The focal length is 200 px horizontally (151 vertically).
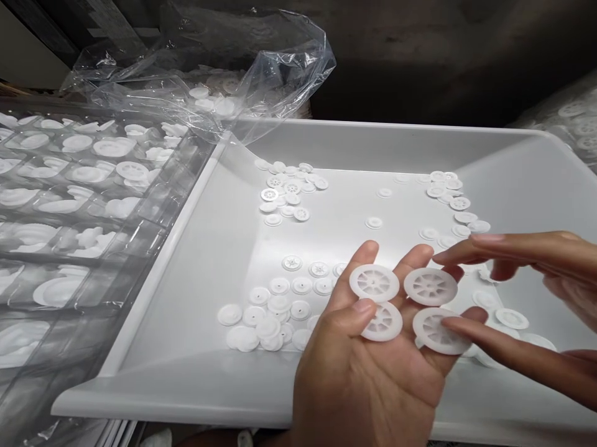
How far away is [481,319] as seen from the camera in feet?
0.358

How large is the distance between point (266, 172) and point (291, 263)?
0.216 meters

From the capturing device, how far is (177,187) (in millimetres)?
234

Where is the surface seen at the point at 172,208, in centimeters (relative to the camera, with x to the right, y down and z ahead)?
(-14.0, -2.2, 22.2)

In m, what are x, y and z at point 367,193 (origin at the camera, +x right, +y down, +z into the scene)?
(0.116, -0.068, 0.338)

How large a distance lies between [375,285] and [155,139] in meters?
0.331

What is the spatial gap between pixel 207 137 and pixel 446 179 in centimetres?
39.4

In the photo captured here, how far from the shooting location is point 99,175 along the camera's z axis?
0.215 metres

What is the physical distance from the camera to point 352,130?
0.977 feet

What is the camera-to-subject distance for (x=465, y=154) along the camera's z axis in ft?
1.043

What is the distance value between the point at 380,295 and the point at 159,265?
0.634 feet

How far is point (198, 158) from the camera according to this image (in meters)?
0.262

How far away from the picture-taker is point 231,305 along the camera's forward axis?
22.9cm

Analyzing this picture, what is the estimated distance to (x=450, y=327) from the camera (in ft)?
0.320

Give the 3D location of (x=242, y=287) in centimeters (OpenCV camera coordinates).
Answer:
(-6.8, 10.3, 24.1)

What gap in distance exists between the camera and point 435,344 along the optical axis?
0.344 ft
